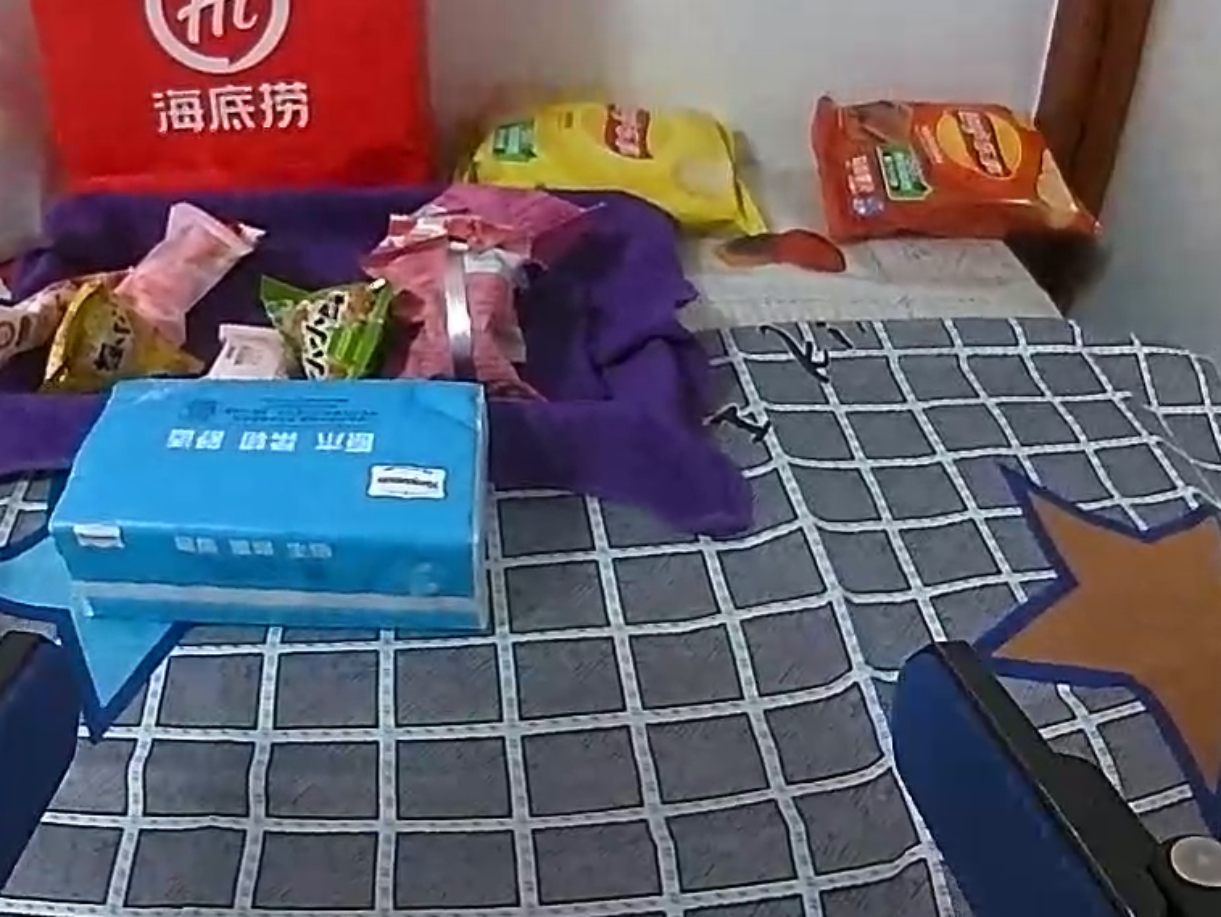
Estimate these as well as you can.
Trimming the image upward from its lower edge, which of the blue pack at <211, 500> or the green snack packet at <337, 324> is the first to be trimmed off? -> The blue pack.
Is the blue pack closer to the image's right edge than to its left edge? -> No.
